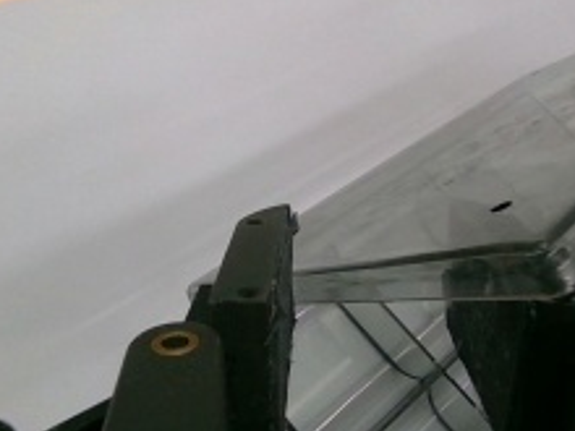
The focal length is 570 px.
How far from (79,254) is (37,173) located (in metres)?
0.042

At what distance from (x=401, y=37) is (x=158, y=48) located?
0.137 metres

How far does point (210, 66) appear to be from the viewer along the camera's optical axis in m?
0.287

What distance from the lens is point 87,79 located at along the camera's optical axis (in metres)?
0.267

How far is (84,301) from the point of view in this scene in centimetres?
20.9

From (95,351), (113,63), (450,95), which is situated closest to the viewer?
(95,351)

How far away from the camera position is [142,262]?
0.222m

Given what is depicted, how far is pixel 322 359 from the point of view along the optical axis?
0.699ft

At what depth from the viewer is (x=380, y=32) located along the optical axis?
1.074ft

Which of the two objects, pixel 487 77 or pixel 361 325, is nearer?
pixel 361 325

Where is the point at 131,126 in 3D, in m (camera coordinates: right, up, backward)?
(-0.069, 0.039, -0.258)

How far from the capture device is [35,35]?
0.905ft

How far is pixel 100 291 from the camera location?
212 mm

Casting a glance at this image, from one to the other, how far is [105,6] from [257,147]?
0.112 metres

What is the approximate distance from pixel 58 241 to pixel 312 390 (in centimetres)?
11.1

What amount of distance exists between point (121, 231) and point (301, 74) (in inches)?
5.01

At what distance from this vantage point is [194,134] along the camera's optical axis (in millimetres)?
262

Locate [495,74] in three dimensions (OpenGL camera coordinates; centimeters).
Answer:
(12.1, 8.2, -32.8)

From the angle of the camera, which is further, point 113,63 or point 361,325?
point 113,63

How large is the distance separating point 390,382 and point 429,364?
1.9 cm

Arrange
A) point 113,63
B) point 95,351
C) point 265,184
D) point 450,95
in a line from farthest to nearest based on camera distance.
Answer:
point 450,95, point 113,63, point 265,184, point 95,351

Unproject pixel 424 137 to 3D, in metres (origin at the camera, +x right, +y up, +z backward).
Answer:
(0.070, 0.040, -0.289)

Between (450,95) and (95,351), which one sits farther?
(450,95)
